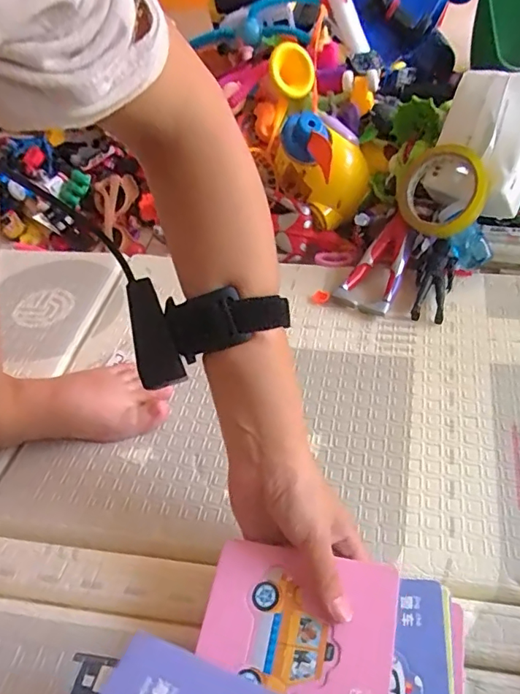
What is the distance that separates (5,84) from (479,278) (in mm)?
497

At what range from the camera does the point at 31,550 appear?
0.419 meters

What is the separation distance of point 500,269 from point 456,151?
0.498ft

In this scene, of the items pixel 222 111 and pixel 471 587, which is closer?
pixel 222 111

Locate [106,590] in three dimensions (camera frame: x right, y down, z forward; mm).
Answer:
(-117, 195, 382)

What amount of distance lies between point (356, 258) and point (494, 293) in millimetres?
180

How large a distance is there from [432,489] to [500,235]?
1.124 feet

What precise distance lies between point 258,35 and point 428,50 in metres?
0.268

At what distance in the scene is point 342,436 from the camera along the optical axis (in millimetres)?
439

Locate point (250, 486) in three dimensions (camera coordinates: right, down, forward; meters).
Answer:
(-0.003, 0.095, 0.313)

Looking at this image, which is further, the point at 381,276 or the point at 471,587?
the point at 381,276

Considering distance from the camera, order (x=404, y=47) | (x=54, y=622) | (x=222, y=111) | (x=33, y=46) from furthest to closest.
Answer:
1. (x=404, y=47)
2. (x=54, y=622)
3. (x=222, y=111)
4. (x=33, y=46)

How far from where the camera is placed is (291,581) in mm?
309

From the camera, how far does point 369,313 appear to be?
532 mm

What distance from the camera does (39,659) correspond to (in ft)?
1.160

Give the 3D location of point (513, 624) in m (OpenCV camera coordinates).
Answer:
(0.185, 0.202, 0.304)

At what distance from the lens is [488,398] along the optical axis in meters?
0.437

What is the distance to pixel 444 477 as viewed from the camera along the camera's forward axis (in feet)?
1.280

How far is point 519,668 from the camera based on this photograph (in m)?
0.290

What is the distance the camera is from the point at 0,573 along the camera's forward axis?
405 mm

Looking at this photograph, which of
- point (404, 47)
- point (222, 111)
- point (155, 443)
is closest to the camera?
point (222, 111)

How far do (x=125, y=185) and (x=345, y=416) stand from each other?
50.8 cm

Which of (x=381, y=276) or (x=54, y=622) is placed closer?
(x=54, y=622)
